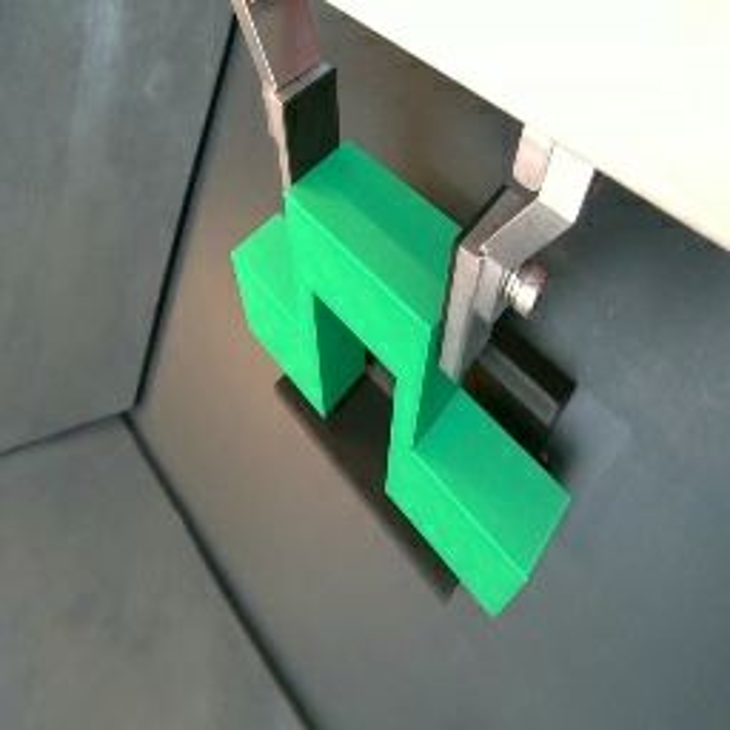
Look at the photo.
Distance of the spot at column 566, row 352 from the lens? Reply in plain English.
Answer:
In this image, the depth of the spot at column 566, row 352 is roughly 19.7cm.
What's the range from the camera to the spot at column 503, row 617? Reply in plain English.
Answer:
The distance between the lens and the spot at column 503, row 617 is 21.9cm.
Now determine: the spot at column 175, row 255 or the spot at column 315, row 429, which is farther from the camera? Reply in plain English.
Answer:
Looking at the spot at column 175, row 255 and the spot at column 315, row 429, the one further back is the spot at column 175, row 255.
